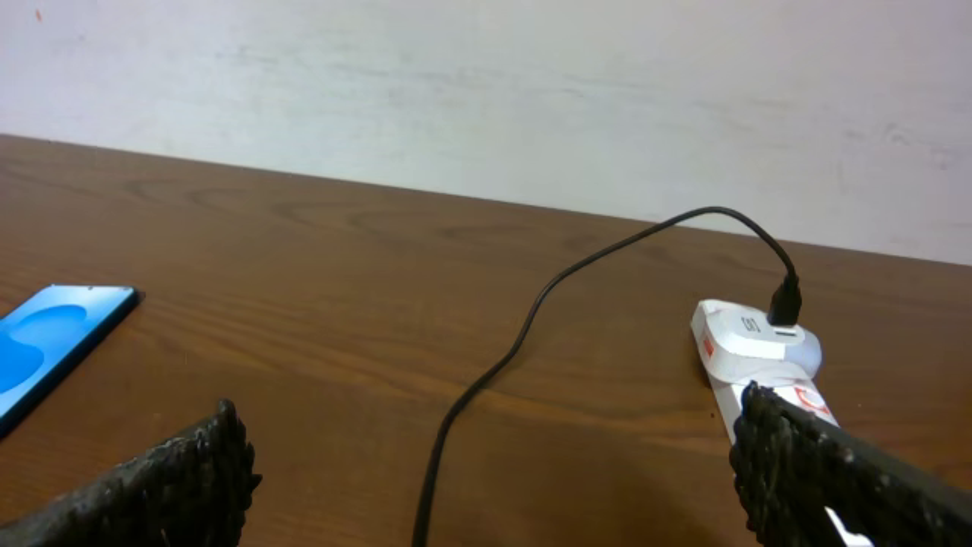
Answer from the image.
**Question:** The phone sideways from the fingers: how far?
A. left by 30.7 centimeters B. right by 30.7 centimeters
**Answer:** A

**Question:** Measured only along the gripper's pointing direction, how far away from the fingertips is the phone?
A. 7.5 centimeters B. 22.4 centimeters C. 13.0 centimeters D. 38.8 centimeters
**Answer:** B

